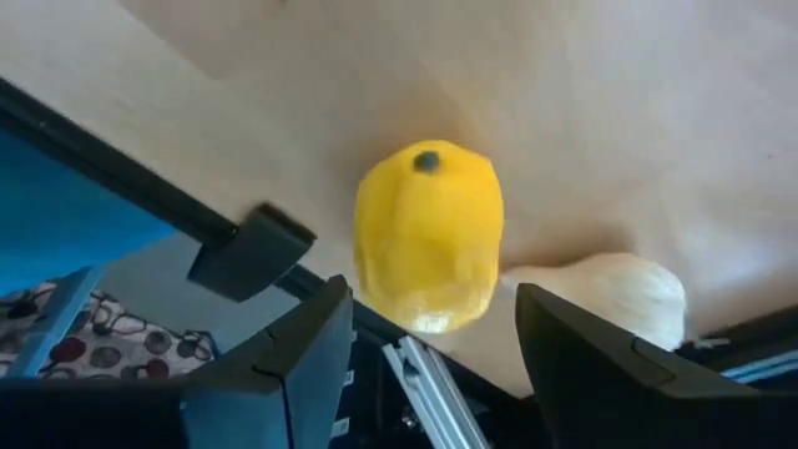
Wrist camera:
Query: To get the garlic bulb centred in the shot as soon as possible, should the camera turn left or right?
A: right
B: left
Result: A
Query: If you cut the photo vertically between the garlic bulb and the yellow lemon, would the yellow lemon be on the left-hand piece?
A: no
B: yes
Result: B
